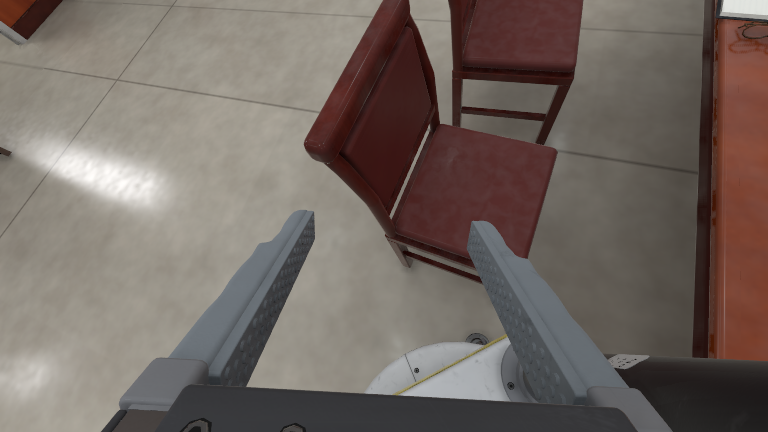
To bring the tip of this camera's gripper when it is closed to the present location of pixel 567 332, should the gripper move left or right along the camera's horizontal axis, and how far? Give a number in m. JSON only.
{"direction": "right", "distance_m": 0.048}

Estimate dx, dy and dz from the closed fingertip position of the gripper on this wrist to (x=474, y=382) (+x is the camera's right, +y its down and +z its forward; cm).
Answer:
(9.6, 17.6, 18.4)

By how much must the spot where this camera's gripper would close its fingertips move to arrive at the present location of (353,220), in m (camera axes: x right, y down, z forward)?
(-0.156, 0.015, 1.419)

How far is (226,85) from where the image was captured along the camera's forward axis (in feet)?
7.071

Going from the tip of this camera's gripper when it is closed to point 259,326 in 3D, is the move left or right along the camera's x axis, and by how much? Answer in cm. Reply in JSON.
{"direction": "left", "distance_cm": 4.2}

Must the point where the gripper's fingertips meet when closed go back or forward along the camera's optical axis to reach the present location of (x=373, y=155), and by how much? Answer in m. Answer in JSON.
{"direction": "forward", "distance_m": 0.618}

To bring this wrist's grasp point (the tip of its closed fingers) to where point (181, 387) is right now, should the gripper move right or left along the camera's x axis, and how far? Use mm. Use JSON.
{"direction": "left", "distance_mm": 46}

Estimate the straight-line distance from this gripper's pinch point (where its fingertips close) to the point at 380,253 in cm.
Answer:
133.7

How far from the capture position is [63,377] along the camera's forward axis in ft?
5.176

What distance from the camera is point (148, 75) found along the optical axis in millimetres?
2370

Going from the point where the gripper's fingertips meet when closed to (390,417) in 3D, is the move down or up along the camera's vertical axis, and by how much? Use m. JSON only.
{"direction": "down", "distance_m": 0.027}

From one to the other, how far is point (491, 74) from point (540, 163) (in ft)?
1.476

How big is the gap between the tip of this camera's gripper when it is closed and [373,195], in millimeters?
643

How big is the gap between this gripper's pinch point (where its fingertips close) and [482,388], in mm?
275

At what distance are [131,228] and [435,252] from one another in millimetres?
1834

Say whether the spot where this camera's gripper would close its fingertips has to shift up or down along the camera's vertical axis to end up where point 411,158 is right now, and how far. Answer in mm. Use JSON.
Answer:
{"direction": "up", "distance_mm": 185}

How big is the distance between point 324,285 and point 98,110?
2277 millimetres

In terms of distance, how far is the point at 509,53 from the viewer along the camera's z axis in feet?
3.894

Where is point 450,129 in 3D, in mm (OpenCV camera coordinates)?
(232, -302, 1113)

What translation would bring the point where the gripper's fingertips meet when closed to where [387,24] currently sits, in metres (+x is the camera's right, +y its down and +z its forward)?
(0.004, -0.443, 0.557)
